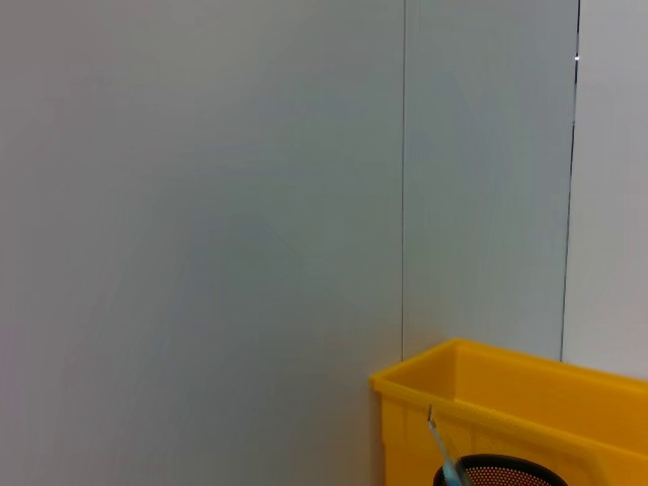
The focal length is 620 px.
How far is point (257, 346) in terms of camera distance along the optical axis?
41.8 cm

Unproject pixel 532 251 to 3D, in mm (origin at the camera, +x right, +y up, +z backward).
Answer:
(263, -8, -759)

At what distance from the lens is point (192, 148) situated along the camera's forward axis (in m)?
0.36

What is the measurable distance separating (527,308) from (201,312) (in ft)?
1.68

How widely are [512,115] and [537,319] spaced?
0.27 metres

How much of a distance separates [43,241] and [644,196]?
0.73m

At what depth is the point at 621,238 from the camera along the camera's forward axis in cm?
80.4

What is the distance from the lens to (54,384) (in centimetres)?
31.4

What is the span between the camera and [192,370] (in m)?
0.38

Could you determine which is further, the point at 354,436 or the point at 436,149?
the point at 436,149

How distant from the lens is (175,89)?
347mm

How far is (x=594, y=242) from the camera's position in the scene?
32.44 inches

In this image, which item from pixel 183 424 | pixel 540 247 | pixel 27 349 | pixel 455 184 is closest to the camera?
pixel 27 349

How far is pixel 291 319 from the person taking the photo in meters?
0.44

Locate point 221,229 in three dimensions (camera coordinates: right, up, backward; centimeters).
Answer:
(-5.9, 1.0, -38.3)

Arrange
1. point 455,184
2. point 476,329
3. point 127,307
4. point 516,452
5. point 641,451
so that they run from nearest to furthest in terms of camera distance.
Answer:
point 127,307 < point 516,452 < point 641,451 < point 455,184 < point 476,329

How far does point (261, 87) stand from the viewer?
396 millimetres

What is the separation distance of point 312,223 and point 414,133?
14.8 centimetres

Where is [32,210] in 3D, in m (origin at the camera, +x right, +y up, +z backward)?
(-0.135, 0.017, -0.297)

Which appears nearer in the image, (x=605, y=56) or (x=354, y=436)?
(x=354, y=436)

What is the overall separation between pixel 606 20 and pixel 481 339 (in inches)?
17.06

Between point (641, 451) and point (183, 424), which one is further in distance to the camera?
point (641, 451)

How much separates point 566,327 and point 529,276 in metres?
0.16
